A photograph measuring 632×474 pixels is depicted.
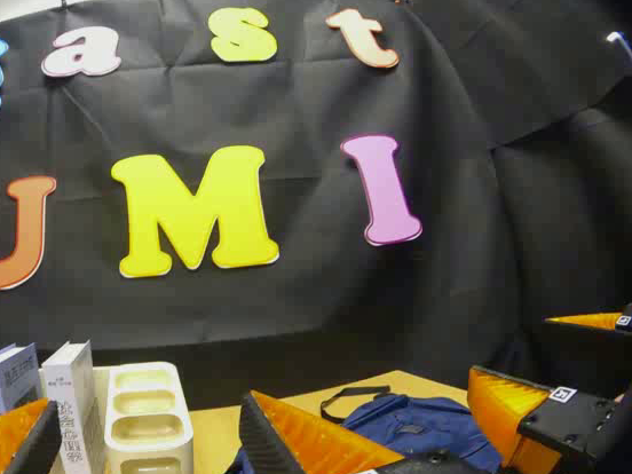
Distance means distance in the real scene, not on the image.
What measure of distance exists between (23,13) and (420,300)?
157.3 cm

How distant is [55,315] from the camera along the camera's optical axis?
0.578 m

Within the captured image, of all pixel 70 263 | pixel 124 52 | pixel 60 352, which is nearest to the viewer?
pixel 60 352

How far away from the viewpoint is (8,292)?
541 mm

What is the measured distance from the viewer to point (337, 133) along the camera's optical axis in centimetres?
88.3

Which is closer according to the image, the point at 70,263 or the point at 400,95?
the point at 70,263

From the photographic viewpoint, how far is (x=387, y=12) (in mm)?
988

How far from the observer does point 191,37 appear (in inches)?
31.95

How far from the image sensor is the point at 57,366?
26.9cm

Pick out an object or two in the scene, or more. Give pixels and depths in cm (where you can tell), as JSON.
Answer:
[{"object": "schoolbag", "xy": [420, 424]}, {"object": "white bookshelf", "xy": [145, 436], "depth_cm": 31.9}]

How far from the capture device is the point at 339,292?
797mm

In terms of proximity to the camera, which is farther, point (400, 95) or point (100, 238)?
point (400, 95)

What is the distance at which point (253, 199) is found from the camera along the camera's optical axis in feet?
2.572

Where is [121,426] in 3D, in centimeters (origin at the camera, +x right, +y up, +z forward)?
(-19.4, -24.9, 31.5)

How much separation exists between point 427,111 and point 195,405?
98.8cm

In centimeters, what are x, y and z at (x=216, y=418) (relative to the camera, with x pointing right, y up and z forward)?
(-15.8, -39.9, 60.8)

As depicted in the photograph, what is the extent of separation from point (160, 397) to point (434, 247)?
0.702 m

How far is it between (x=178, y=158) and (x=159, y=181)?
75 millimetres
